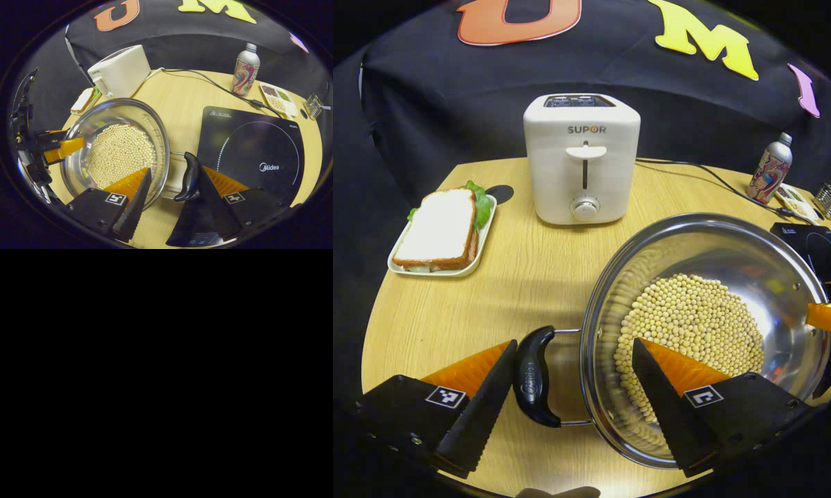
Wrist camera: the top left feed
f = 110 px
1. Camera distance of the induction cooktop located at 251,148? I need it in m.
About 0.151 metres from the camera.
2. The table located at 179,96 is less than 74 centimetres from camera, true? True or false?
true
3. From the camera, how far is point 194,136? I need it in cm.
Approximately 24.5 centimetres.
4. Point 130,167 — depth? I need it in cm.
Close to 20.0 centimetres.
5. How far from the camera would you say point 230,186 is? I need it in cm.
Estimated at 7.9 centimetres.
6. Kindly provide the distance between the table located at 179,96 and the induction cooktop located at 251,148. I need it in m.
I get 0.259 metres.
